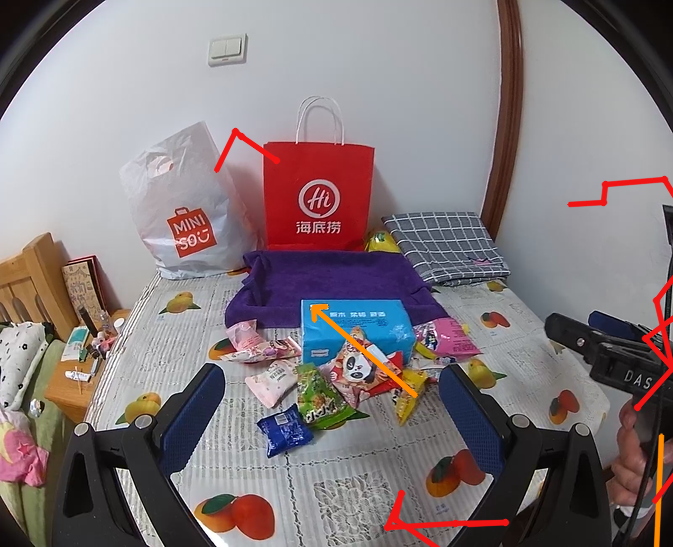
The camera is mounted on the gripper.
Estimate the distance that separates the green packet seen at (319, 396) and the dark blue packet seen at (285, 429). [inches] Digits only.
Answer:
2.1
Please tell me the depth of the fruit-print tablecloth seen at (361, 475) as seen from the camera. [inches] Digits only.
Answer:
8.8
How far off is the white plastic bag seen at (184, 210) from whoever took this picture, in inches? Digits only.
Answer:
16.4
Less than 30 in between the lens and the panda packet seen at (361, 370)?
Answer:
yes
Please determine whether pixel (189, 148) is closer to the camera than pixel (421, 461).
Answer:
no
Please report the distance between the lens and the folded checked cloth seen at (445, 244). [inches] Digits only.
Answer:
24.7
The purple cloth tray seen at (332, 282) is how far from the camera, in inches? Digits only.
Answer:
20.6
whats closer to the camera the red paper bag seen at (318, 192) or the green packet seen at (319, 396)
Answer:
green packet
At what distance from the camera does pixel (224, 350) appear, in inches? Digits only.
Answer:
13.8
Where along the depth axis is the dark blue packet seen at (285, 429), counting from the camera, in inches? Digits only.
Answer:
9.3
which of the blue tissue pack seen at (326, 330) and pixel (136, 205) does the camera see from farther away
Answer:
pixel (136, 205)
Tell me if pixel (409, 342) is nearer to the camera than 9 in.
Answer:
no
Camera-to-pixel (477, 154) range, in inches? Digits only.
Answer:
24.2
